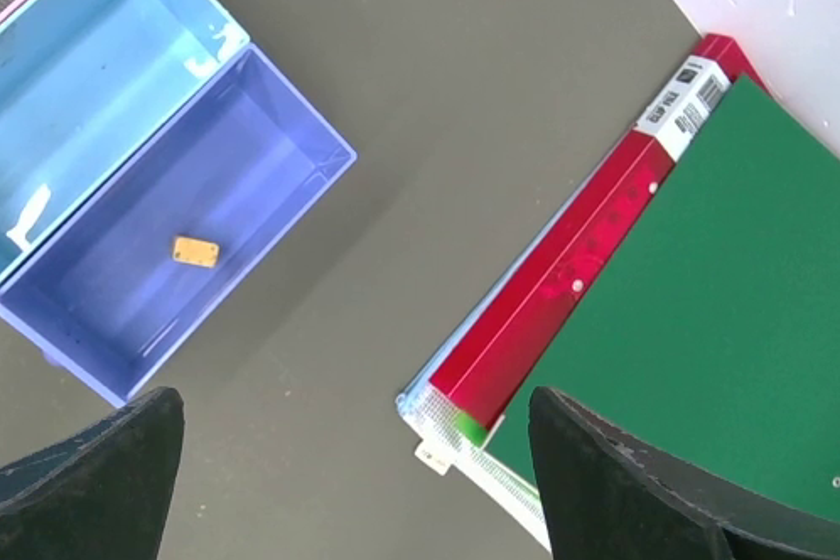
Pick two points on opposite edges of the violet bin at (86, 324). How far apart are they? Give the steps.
True span ~ 16.9 cm
Edges: (50, 358), (306, 102)
Span in pixels = sqrt((306 - 50)**2 + (358 - 102)**2) = 362 px
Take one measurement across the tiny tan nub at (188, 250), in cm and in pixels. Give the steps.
True span ~ 2.4 cm
Edges: (172, 248), (218, 256)
Span in pixels = sqrt((218 - 172)**2 + (256 - 248)**2) = 47 px
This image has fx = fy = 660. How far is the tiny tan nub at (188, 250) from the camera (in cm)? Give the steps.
Depth = focal length * true span / span in pixels = 660 * 2.4 / 47 = 33.7 cm
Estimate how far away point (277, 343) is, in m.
0.397
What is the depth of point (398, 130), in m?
0.406
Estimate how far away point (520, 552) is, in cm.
45.6
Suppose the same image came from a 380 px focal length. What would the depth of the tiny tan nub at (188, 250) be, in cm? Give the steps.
Depth = focal length * true span / span in pixels = 380 * 2.4 / 47 = 19.4 cm
